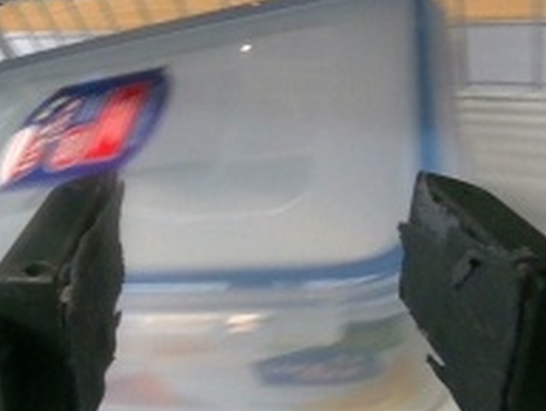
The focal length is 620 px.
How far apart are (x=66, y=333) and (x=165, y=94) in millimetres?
134

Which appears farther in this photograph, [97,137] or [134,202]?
[97,137]

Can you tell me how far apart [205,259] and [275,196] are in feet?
0.08

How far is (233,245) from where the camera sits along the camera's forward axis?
14.1 centimetres

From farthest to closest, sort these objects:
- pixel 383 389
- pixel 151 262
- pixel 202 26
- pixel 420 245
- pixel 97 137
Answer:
pixel 202 26 > pixel 97 137 > pixel 383 389 > pixel 151 262 > pixel 420 245

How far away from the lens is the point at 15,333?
0.07m

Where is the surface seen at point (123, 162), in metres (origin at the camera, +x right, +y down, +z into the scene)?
(-0.044, -0.012, 0.174)

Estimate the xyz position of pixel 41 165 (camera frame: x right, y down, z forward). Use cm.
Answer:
(-7.2, -1.2, 18.3)

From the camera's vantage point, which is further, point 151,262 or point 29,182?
point 29,182

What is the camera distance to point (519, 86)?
0.25 m

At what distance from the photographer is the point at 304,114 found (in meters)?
0.17

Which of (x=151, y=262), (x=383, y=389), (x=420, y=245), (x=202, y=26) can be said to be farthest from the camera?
(x=202, y=26)

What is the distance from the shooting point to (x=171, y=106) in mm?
187

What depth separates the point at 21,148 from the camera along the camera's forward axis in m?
0.19

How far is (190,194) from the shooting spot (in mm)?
157

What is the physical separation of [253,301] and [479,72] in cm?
18.9

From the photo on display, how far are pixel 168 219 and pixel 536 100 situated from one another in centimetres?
16.0

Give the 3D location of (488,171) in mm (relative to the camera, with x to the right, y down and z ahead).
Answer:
(74, -12, 224)

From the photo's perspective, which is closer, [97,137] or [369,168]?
[369,168]

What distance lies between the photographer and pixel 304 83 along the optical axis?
178mm

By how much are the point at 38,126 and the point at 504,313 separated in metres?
0.17

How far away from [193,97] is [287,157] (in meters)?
0.05

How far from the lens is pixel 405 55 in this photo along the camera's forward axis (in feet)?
0.57
